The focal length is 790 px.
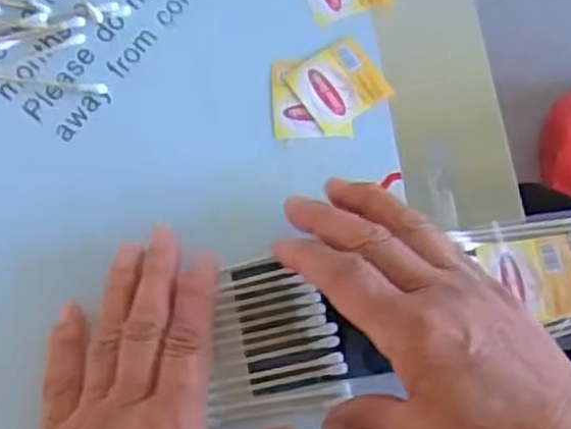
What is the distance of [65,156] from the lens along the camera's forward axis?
15.60 inches

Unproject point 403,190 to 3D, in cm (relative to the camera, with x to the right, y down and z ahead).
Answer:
(5.9, -1.2, 39.6)

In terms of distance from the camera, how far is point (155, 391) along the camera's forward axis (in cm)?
32.8

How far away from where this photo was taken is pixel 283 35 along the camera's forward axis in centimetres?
41.1

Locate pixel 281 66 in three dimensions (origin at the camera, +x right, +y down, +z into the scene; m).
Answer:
(-0.002, -0.076, 0.408)

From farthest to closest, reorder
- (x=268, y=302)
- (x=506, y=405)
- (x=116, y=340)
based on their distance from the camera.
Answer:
(x=268, y=302) → (x=116, y=340) → (x=506, y=405)

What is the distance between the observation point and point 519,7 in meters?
1.002

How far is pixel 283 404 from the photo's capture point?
1.220 ft

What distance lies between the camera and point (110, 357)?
34.0 centimetres

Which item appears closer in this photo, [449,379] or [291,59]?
[449,379]

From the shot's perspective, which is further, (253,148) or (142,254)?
(253,148)

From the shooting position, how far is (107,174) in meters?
0.398

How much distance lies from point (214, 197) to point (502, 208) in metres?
0.144

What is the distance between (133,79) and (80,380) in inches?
6.04

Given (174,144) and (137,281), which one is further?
(174,144)

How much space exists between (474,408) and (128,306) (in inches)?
5.95

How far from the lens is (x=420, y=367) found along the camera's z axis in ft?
0.995

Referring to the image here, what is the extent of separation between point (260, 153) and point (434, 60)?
0.102 m

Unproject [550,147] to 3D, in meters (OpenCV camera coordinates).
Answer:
(0.291, -0.074, 0.867)

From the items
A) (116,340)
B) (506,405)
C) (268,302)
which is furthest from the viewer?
(268,302)

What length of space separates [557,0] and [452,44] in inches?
26.01

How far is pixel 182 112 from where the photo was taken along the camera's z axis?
15.91 inches

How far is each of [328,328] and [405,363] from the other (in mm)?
73
